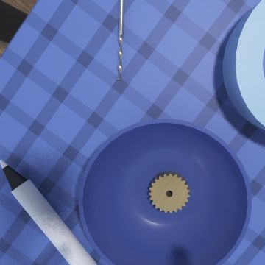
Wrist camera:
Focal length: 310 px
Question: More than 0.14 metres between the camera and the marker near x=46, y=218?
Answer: Yes

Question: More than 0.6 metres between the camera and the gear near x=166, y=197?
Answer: No

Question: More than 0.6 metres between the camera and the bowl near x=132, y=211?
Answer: No

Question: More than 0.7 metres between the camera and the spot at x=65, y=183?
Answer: No

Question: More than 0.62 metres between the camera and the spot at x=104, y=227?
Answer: No

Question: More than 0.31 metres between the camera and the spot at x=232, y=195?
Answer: No

